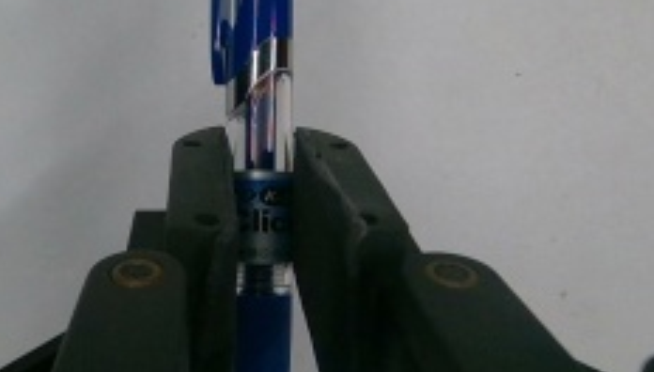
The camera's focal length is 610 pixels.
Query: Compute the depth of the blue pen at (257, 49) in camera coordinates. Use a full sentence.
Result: The blue pen at (257, 49) has a depth from the camera of 91mm.
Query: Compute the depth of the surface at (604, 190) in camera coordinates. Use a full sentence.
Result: The surface at (604, 190) has a depth from the camera of 185mm.
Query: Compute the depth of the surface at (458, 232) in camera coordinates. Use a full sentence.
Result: The surface at (458, 232) has a depth from the camera of 173mm.
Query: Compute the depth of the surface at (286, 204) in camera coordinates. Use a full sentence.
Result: The surface at (286, 204) has a depth from the camera of 96mm.
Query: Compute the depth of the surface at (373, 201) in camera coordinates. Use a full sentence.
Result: The surface at (373, 201) has a depth from the camera of 85mm.
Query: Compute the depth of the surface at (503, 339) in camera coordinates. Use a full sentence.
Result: The surface at (503, 339) has a depth from the camera of 67mm.
